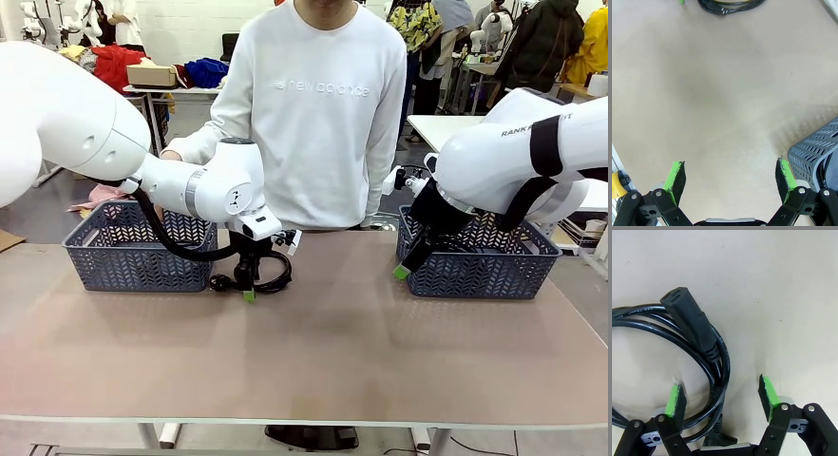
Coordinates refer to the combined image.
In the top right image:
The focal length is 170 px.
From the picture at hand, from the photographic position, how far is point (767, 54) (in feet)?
1.013

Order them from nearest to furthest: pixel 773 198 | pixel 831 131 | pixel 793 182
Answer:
1. pixel 793 182
2. pixel 831 131
3. pixel 773 198

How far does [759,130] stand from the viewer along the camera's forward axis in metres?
0.305

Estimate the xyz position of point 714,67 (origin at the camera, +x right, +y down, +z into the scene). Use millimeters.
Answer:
(-21, -84, 308)

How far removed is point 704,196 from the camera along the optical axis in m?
0.301

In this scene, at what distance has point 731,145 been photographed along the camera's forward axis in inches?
11.98

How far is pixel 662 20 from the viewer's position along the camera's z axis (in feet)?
1.022

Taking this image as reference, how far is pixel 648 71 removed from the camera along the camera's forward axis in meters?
0.309

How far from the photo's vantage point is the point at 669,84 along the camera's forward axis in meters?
0.308

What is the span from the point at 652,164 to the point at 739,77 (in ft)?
0.775

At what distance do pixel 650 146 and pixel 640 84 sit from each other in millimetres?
124

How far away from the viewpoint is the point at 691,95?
30.7 centimetres

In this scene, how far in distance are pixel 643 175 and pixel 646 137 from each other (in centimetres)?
8.0

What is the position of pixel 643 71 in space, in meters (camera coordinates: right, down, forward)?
(-0.163, -0.083, 0.309)

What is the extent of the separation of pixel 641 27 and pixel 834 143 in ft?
1.374

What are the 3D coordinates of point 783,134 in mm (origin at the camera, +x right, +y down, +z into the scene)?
(109, 40, 304)

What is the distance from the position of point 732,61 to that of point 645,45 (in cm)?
18.5

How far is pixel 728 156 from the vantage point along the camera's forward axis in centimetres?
30.4

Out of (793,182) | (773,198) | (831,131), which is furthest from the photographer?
(773,198)

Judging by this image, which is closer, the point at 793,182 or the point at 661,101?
the point at 793,182

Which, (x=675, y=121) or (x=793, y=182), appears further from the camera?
(x=675, y=121)

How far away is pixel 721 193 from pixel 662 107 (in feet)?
0.652

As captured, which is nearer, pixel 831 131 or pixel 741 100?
pixel 831 131
